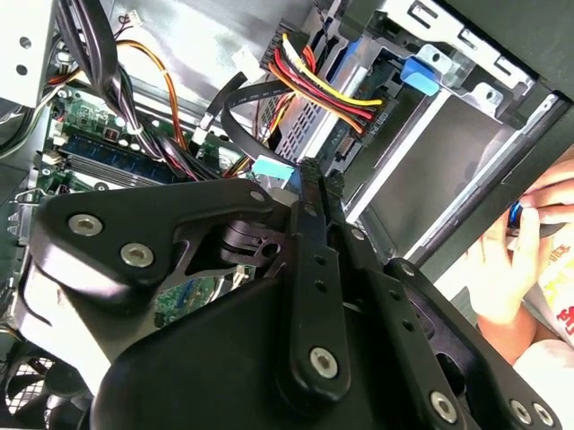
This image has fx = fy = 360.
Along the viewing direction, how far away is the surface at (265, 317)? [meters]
0.077
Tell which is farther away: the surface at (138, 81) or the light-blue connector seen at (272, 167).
surface at (138, 81)
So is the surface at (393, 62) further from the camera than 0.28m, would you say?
no
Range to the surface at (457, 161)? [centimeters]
21.9
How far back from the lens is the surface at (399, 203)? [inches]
10.2
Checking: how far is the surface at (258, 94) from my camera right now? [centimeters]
18.3
